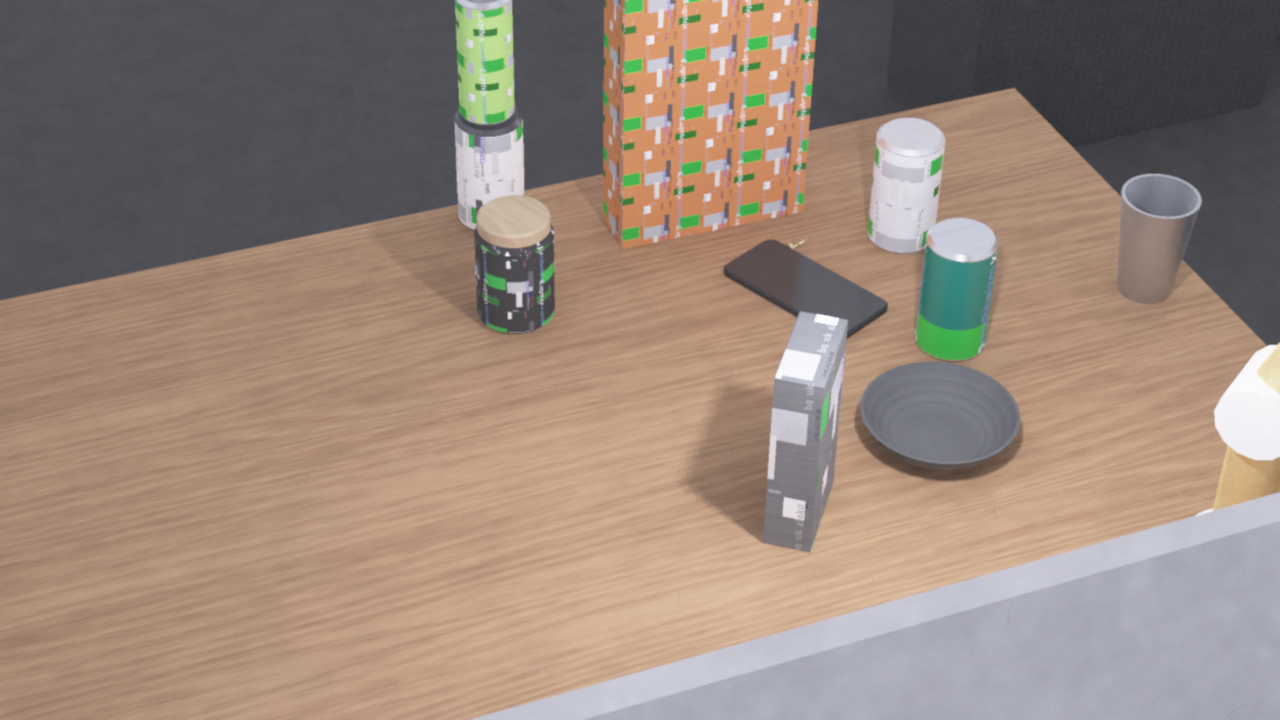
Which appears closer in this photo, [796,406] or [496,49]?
[796,406]

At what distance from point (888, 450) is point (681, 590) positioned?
0.774 feet

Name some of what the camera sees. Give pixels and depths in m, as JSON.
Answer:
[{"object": "jar", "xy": [514, 264], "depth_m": 2.072}, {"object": "bowl", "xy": [940, 415], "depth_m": 2.040}]

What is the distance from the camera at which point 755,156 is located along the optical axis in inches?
87.68

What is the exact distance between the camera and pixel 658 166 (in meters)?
2.191

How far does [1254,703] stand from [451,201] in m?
2.518

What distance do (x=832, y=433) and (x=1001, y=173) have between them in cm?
56.4

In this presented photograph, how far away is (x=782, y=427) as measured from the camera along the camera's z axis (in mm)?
1828

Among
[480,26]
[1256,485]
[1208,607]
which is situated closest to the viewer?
[1208,607]

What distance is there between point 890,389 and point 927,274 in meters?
0.112

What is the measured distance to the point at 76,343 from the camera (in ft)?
6.920

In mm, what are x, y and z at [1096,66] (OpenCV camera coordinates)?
(763, -490, 3787)

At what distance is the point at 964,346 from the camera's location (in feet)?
6.864

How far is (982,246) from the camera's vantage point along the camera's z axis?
204.2 centimetres

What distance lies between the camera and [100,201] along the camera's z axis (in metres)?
3.711

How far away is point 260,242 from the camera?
3629mm

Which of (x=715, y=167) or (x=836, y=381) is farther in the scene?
(x=715, y=167)

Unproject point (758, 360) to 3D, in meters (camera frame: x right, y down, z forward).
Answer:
(0.110, 0.000, 2.104)
